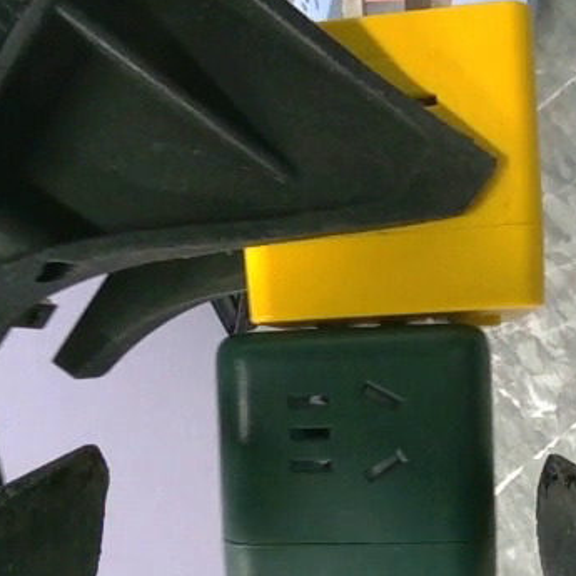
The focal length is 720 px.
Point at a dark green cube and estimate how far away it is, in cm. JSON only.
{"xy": [356, 404], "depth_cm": 14.1}
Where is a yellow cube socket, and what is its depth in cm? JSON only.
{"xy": [454, 266], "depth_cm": 13.8}
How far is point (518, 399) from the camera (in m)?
0.41
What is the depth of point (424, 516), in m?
0.14
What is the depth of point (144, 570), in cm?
69.2
